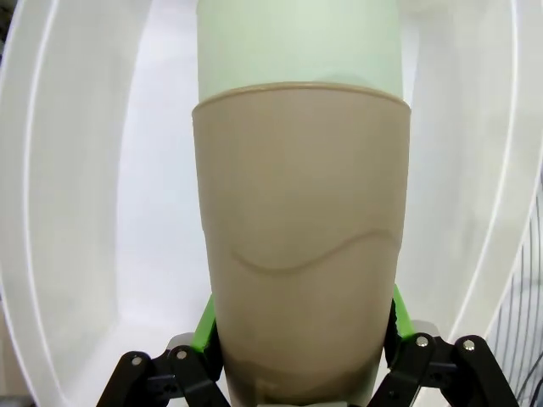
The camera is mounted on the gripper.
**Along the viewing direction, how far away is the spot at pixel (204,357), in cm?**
Around 9.8 cm.

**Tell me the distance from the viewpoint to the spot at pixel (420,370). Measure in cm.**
I'd estimate 7.8 cm.

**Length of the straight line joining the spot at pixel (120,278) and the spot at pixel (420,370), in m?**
My estimate is 0.287 m.

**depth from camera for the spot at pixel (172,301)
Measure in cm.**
28.3 cm or so.

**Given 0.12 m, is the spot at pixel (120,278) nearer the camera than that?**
No.

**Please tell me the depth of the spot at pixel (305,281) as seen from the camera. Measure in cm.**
The spot at pixel (305,281) sits about 8.0 cm away.

